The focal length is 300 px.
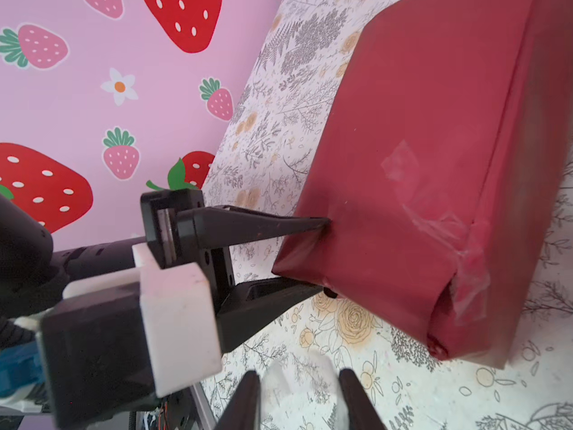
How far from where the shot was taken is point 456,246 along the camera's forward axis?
0.124 metres

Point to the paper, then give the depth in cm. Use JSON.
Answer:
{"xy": [434, 115], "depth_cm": 15.5}

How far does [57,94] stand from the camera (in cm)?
57.2

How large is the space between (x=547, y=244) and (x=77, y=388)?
0.218 metres

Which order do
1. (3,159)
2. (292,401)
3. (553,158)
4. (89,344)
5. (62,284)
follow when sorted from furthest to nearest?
(3,159) > (292,401) > (62,284) > (553,158) > (89,344)

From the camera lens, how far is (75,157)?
0.603m

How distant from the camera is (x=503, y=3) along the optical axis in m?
0.142

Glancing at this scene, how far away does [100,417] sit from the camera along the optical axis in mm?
85

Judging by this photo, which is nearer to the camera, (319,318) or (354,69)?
(354,69)

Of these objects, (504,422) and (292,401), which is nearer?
(504,422)

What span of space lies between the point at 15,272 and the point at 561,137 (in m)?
0.279

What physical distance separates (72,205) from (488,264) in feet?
2.318

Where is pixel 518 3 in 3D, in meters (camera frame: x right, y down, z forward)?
(0.109, -0.093, 0.137)

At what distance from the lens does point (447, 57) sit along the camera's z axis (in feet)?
0.521

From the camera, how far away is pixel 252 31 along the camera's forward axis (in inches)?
28.45

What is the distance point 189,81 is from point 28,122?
29.8 cm

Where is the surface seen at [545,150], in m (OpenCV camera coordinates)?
(0.125, -0.029, 0.140)

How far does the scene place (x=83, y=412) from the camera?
0.083 m
